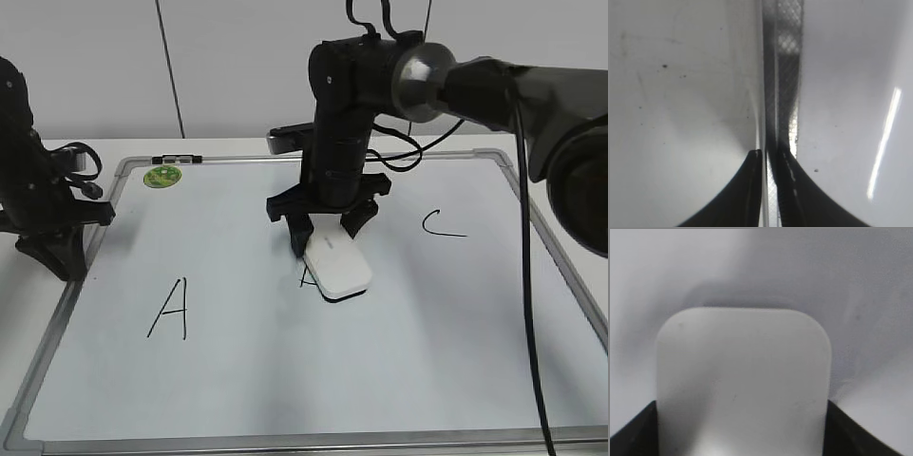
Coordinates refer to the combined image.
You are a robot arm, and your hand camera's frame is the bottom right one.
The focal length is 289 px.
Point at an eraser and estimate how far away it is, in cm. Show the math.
Location: (740, 398)
Opposite edges: (657, 408), (825, 411)
Apparent size = sqrt((825 - 657)^2 + (411 - 408)^2) = 168 px
Physical size: about 6.1 cm
Depth = focal length * physical size / apparent size = 289 * 6.1 / 168 = 10.5 cm
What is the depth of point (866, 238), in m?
0.115
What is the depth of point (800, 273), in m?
0.121
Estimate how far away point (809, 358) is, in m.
0.099
